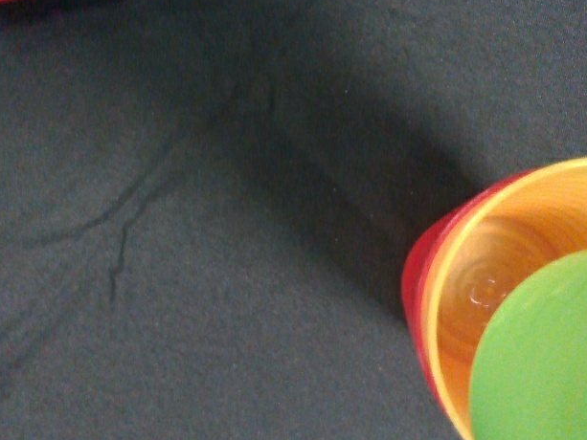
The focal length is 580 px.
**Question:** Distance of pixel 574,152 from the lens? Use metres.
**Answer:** 0.227

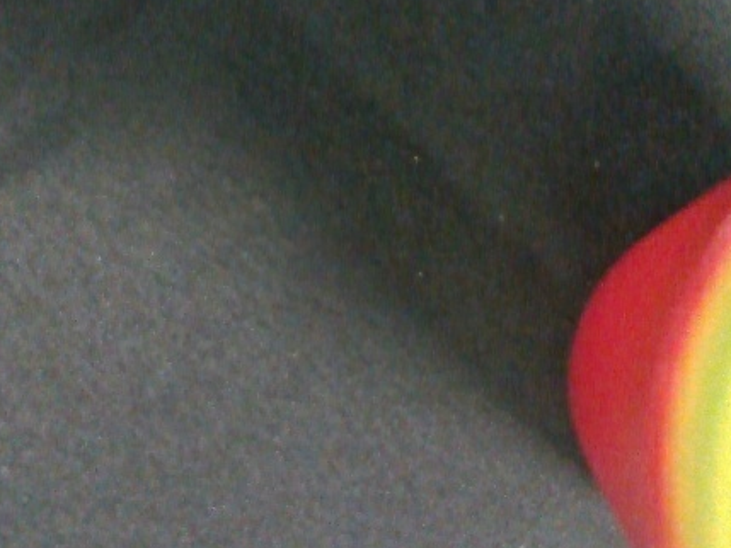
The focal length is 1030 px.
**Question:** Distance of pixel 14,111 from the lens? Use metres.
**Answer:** 0.176

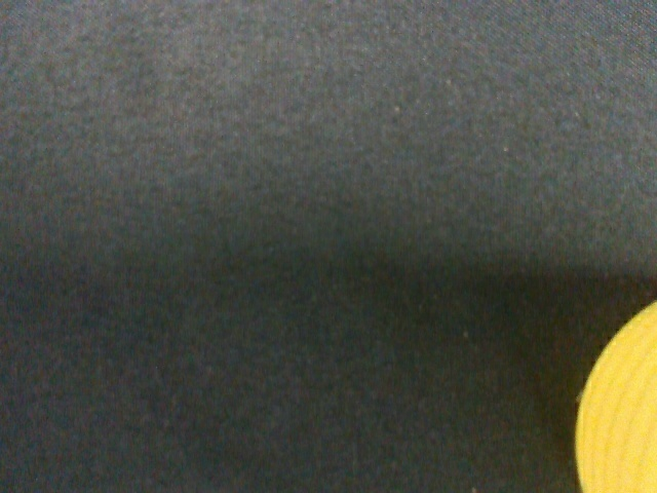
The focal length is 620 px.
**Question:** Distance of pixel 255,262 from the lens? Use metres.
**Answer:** 0.118

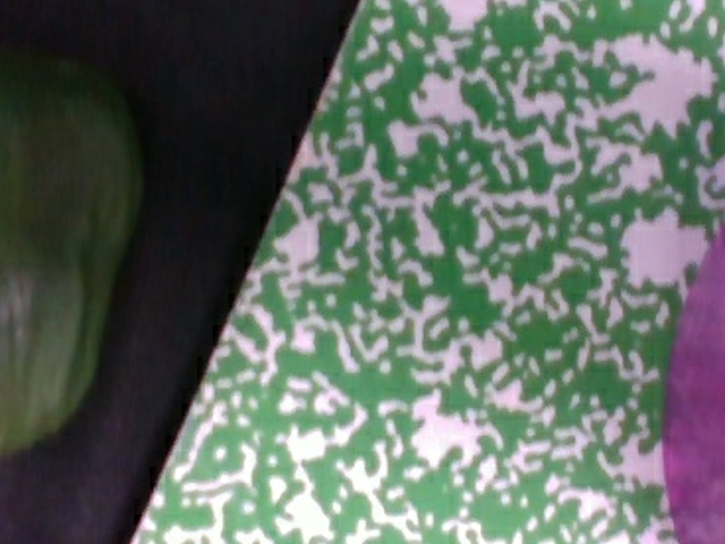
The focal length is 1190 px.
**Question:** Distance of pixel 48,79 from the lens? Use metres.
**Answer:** 0.168

